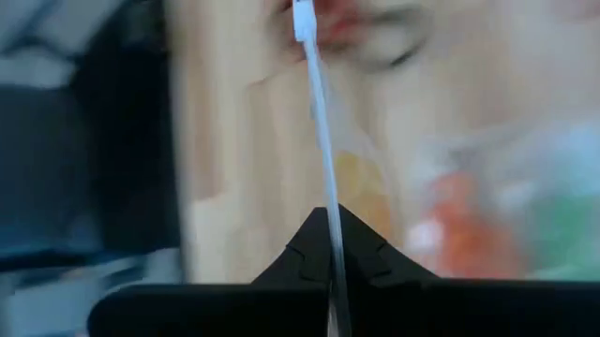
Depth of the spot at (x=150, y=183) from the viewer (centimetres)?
approximately 37.4 cm
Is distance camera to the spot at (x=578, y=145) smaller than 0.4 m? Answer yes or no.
yes
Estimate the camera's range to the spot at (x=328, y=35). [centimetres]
approximately 30.6 cm
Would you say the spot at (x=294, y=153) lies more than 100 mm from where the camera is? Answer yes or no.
yes
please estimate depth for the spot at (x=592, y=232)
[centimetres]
approximately 21.8 cm
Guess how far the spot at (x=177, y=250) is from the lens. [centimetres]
approximately 35.0 cm
